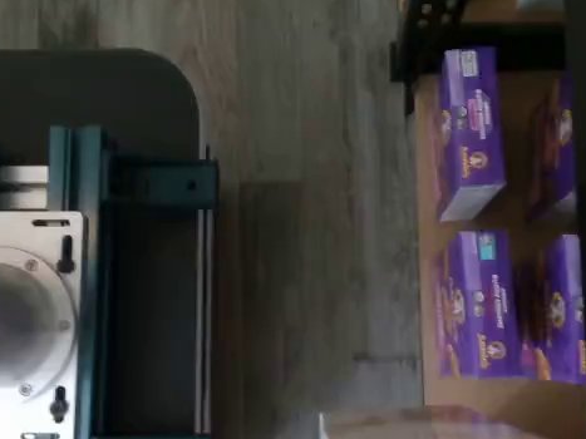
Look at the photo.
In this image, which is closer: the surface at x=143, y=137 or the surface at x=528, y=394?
The surface at x=143, y=137
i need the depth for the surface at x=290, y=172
1.038 meters
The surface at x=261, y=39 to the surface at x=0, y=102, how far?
0.456 meters
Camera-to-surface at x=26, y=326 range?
0.541 meters
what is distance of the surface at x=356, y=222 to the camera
1.019 meters
